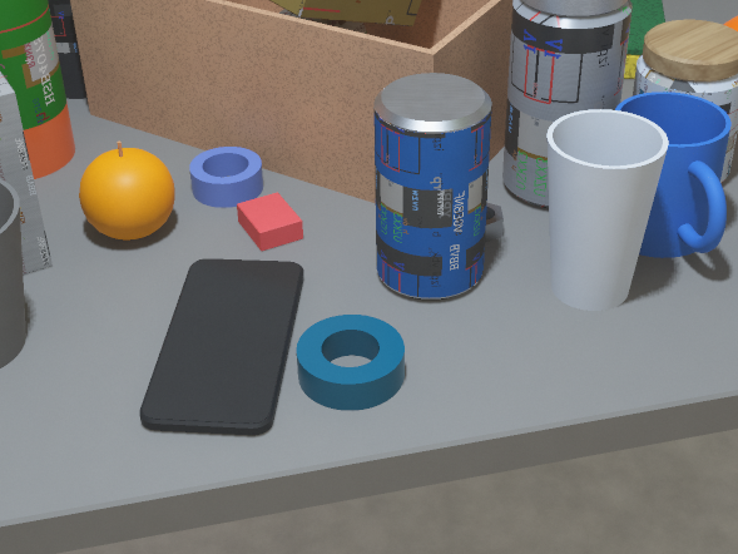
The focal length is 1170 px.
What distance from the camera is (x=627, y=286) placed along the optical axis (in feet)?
2.274

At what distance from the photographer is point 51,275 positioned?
2.404ft

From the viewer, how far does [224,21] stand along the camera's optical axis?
777 mm

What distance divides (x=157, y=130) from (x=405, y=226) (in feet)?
0.912

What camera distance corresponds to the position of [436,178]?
650 millimetres

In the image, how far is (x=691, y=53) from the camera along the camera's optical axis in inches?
29.29

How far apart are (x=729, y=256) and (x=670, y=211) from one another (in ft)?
0.177

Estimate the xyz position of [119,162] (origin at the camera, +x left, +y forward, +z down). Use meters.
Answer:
(0.157, 0.733, -0.072)

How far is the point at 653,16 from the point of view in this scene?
959mm

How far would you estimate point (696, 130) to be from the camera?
74.7cm

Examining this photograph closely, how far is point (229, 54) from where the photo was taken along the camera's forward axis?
0.790 meters

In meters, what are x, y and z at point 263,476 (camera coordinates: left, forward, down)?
(0.053, 0.592, 0.101)

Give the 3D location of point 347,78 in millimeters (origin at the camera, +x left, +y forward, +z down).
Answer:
(14, 748, -127)

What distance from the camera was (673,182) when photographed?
2.308ft

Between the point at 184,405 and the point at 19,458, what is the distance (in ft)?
0.292
